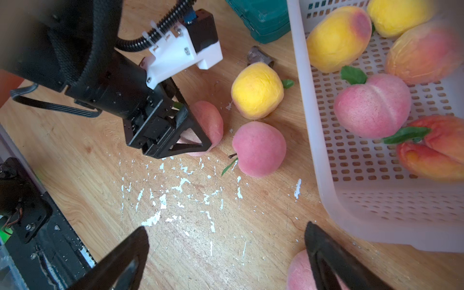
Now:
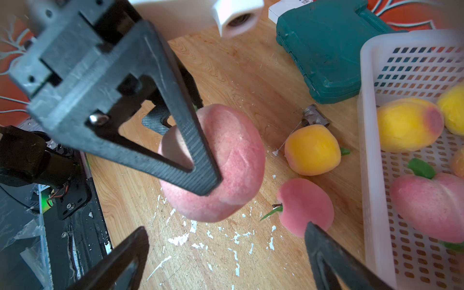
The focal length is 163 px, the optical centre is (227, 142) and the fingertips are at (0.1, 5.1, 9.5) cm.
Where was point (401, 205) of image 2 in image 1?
[342, 117]
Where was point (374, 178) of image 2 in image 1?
[308, 99]
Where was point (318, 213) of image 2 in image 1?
[268, 149]
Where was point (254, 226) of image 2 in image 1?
[220, 183]
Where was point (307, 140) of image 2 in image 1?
[246, 80]
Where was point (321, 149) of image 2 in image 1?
[261, 86]
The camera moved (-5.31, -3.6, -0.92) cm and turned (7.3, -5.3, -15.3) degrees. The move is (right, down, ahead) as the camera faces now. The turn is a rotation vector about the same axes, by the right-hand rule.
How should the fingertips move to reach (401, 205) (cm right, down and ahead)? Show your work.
Match in image 1: (342, 117)
Lens distortion: small
Without the rotation = (342, 117) rotated by (-7.3, 5.3, 15.3) degrees = (366, 172)
Disparity in x = 366 - 401 = -35 px
Pixels from centre = 366 - 227 = 139 px
Depth = (focal length · move right - pixels from centre · move ahead) / disparity = (163 · (-5.31) - 139 · (-0.92)) / (-35) = (-865.53 - (-127.88)) / (-35) = -737.65 / (-35) = 21.1 cm
Right of the camera ≈ 22.7 cm
Down from the camera ≈ 7.7 cm
From the fingertips = (right, down, depth) - fingertips = (22.7, 7.7, 21.1) - (0.1, 5.1, 9.5) = (22.6, 2.6, 11.6) cm
Between the fingers? no
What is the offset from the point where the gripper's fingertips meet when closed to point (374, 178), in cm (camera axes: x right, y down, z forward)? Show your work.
Match in image 1: (308, 99)
Lens distortion: small
Without the rotation = (308, 99) rotated by (-7.3, 5.3, 15.3) degrees = (332, 144)
Disparity in x = 332 - 374 = -42 px
Pixels from centre = 332 - 227 = 105 px
Depth = (focal length · move right - pixels from centre · move ahead) / disparity = (163 · (-5.31) - 105 · (-0.92)) / (-42) = (-865.53 - (-96.6)) / (-42) = -768.93 / (-42) = 18.3 cm
Right of the camera ≈ 16.6 cm
Down from the camera ≈ 3.8 cm
From the fingertips = (right, down, depth) - fingertips = (16.6, 3.8, 18.3) - (0.1, 5.1, 9.5) = (16.5, -1.3, 8.8) cm
Between the fingers? no
